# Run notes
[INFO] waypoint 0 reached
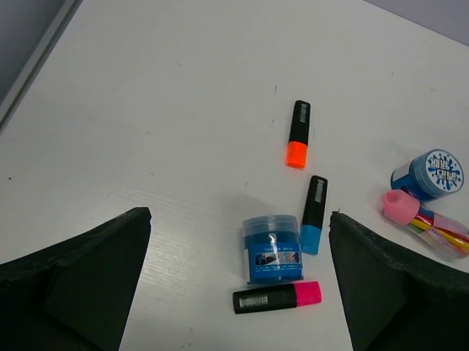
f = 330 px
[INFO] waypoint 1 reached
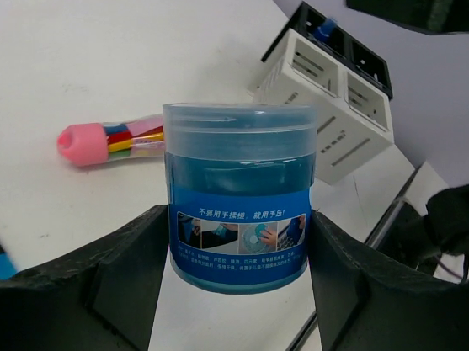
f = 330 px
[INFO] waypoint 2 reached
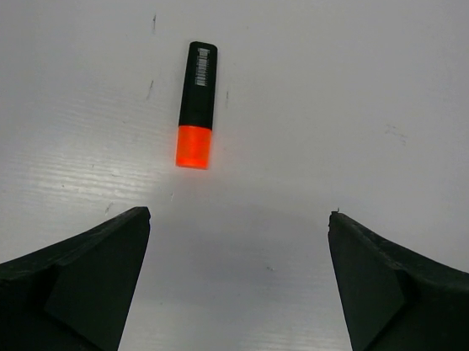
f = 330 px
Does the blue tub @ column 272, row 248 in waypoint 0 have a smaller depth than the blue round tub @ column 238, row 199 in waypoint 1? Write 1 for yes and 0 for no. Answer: 0
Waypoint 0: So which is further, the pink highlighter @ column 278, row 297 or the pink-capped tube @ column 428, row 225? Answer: pink-capped tube
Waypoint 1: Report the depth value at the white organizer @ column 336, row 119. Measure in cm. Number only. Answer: 43
